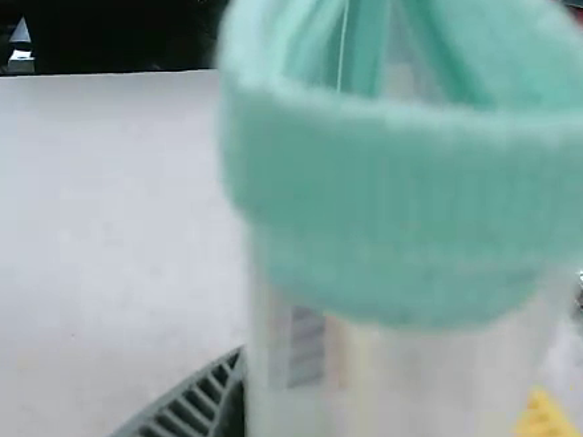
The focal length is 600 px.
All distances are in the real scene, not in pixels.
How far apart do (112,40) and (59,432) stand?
457mm

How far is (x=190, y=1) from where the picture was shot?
1.926 feet

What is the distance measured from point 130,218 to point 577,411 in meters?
0.25

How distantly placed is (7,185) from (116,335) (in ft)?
0.44

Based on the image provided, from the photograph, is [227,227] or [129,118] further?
[129,118]

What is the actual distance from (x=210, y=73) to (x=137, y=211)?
0.17 meters

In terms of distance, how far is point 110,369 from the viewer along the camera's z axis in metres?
0.27

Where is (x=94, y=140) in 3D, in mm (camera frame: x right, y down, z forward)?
(-130, -51, 399)

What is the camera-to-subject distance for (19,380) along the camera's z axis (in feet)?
0.87

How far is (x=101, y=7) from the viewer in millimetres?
584

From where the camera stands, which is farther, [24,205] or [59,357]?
[24,205]

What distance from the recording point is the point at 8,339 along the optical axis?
279 millimetres

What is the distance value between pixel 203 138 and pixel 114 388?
19.6 centimetres

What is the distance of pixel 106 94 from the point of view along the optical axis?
0.44 m

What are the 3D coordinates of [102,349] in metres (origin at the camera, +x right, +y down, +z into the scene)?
(-0.088, 0.062, 0.279)

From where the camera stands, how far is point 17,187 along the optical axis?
0.36 m

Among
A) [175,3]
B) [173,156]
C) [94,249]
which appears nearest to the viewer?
[94,249]

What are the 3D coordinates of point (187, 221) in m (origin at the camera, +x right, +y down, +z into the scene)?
(-0.060, 0.002, 0.349)

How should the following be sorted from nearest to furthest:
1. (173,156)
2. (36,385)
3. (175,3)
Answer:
(36,385)
(173,156)
(175,3)

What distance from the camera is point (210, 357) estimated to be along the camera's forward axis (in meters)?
0.28

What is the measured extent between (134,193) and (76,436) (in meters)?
0.16

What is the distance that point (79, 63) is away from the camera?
62.9 centimetres

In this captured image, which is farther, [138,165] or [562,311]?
[138,165]
